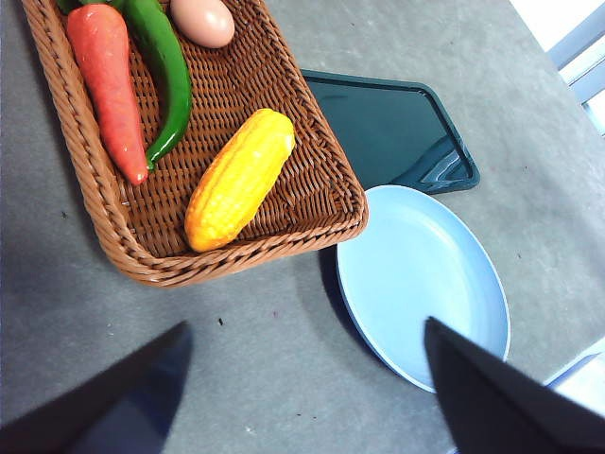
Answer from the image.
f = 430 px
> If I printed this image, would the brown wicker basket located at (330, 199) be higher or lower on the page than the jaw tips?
The brown wicker basket located at (330, 199) is higher in the image.
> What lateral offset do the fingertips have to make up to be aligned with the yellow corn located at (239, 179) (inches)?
That's 2.0 in left.
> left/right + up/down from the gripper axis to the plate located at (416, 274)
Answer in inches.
To line the gripper up with the plate located at (416, 274) in its own frame, it should move 4.1 in right and 4.8 in down.
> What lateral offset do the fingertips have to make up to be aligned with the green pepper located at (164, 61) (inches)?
That's 4.5 in left.
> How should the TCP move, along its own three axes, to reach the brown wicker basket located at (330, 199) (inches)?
Using the gripper's own axes, the move from the fingertips to the brown wicker basket located at (330, 199) is 0.6 in right, 1.2 in down and 9.1 in forward.
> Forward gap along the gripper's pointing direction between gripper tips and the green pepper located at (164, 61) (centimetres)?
The green pepper located at (164, 61) is 25.7 cm ahead.
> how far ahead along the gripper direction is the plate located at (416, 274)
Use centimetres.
Estimated 27.7 cm.
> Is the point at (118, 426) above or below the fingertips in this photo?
In the photo, the point at (118, 426) is below the fingertips.
